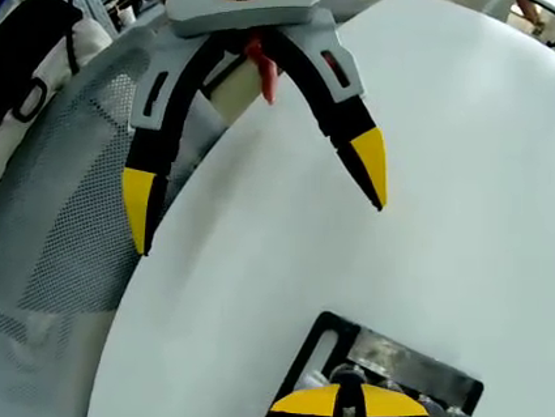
Camera distance of point 528,191?
a: 45 cm
b: 29 cm
c: 19 cm
c
What is the depth separation between point 156,75 and point 427,153, the farther of the two?
a: 7 cm
b: 10 cm
c: 23 cm
d: 15 cm
b
Tell me the distance from the viewpoint to point 500,365.
a: 13 cm
b: 33 cm
c: 21 cm
d: 9 cm
a
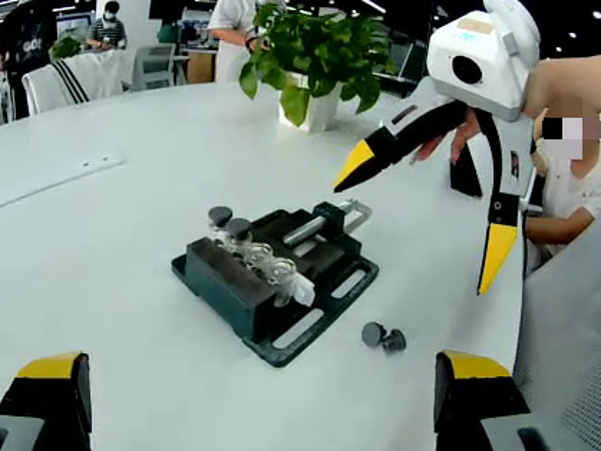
Camera distance of point 86,267?
a: 15 cm
b: 23 cm
b
What is the depth separation between point 191,254 and point 253,216, the farther of the two?
a: 19 cm
b: 13 cm
b
Tell me the distance from the viewpoint to point 395,266.
a: 59 cm
b: 31 cm
b
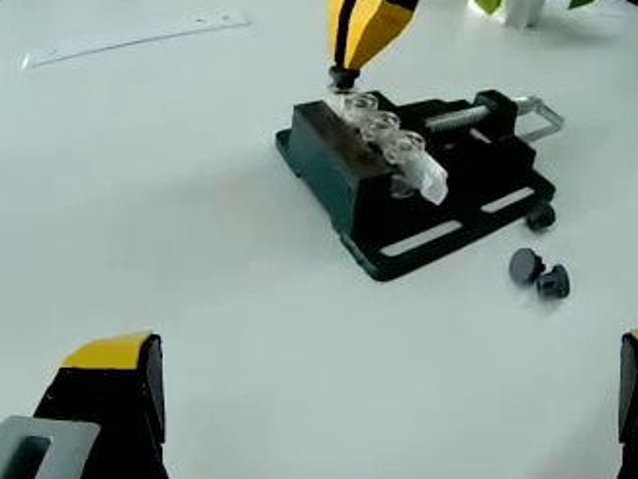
Camera distance of point 108,87?
a: 21 cm
b: 55 cm
c: 34 cm
c
What is the depth separation between point 171,390 and point 94,59, the farther of the two?
a: 11 cm
b: 45 cm
c: 5 cm
d: 22 cm
d
Tell me the distance from the viewpoint to point 182,261.
a: 11 cm
b: 6 cm
c: 21 cm
d: 3 cm
c
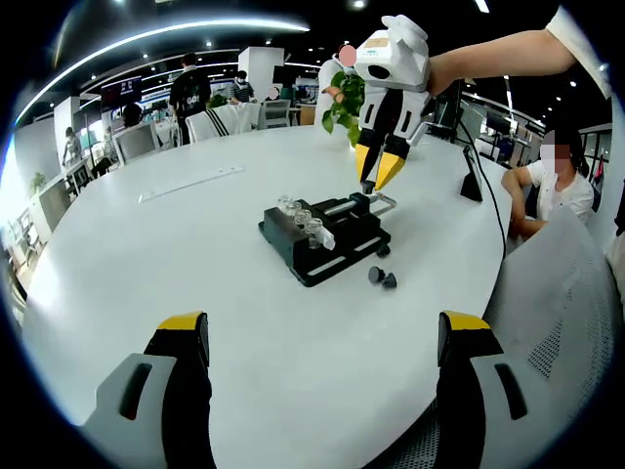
Camera distance of point 172,161?
a: 86 cm
b: 170 cm
c: 121 cm
d: 62 cm
d
Tell me the distance from the viewpoint to point 247,268.
a: 189 cm
b: 24 cm
c: 94 cm
d: 47 cm
b
